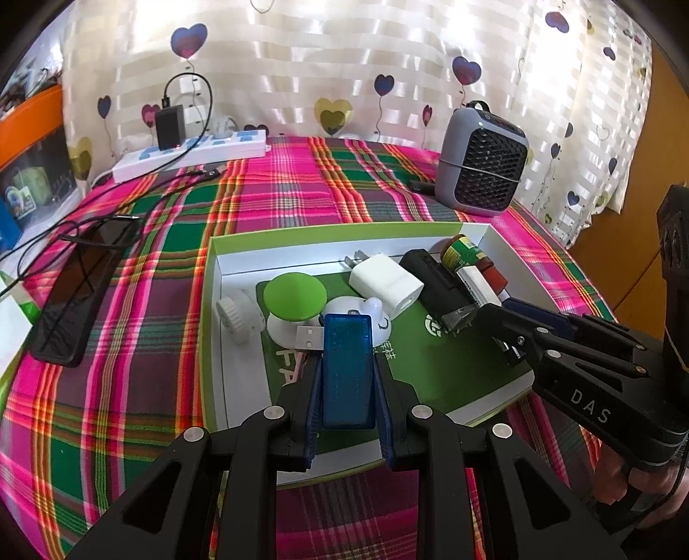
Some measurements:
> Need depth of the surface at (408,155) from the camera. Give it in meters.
0.426 meters
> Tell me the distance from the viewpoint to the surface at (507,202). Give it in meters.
0.281 meters
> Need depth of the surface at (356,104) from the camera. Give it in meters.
0.389 meters
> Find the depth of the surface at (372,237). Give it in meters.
0.191 meters
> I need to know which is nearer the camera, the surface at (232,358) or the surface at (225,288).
the surface at (232,358)
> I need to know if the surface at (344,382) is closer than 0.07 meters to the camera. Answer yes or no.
no
